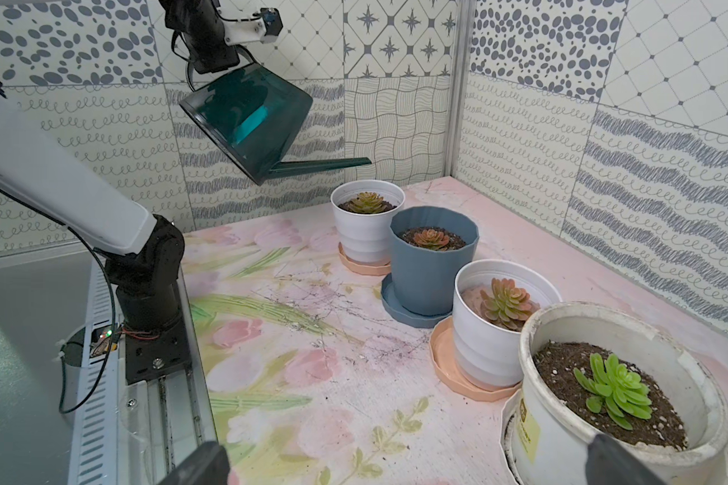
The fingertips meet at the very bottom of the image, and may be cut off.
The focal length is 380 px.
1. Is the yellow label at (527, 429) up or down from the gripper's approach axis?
down
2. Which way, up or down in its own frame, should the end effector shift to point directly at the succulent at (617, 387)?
down
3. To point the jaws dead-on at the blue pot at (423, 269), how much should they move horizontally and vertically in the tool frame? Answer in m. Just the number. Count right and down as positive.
(0.027, 0.180)
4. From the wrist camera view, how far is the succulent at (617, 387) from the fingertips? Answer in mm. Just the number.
316
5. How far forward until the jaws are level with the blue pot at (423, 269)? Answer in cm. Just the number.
39.4
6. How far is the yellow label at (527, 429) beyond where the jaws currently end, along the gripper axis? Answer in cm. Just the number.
18.5
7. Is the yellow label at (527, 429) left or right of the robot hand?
right
